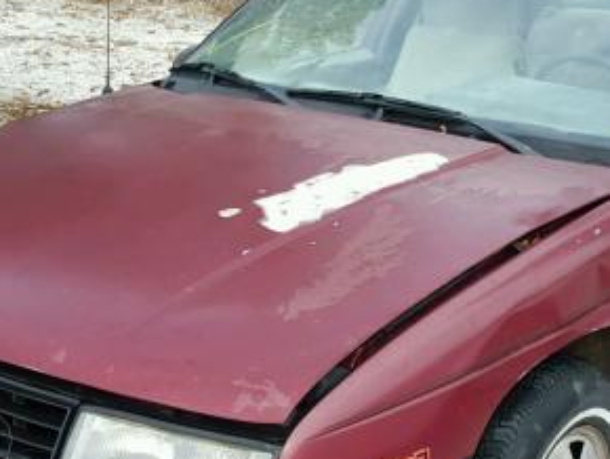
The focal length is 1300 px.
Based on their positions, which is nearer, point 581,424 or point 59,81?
point 581,424

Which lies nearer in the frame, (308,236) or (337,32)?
(308,236)

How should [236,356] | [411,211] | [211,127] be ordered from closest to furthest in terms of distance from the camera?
[236,356]
[411,211]
[211,127]

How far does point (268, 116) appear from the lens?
3544 millimetres

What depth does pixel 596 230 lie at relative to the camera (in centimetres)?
286

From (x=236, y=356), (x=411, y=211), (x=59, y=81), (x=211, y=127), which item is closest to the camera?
(x=236, y=356)

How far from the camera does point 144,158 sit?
10.6 feet

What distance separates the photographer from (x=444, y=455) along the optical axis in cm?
248

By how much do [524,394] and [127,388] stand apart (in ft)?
2.88

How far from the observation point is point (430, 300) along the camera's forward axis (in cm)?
255

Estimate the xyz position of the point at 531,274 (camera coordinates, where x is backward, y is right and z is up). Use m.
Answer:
(-2.68, 0.47, -0.09)

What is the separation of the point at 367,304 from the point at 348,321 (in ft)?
0.22

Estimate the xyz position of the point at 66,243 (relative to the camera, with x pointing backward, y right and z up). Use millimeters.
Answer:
(-2782, -506, -30)

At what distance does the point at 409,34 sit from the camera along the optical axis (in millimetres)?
3764

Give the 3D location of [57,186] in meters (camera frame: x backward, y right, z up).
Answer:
(-3.10, -0.58, 0.10)

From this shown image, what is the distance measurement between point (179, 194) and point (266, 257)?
0.40 m

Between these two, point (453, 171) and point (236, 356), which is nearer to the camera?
point (236, 356)

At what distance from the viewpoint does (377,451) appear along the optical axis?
92.5 inches

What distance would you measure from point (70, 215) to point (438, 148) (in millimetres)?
930

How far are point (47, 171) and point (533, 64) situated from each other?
52.8 inches

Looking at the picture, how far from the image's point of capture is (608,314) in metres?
2.88

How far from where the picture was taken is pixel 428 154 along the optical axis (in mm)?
3190

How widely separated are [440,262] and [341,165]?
550mm
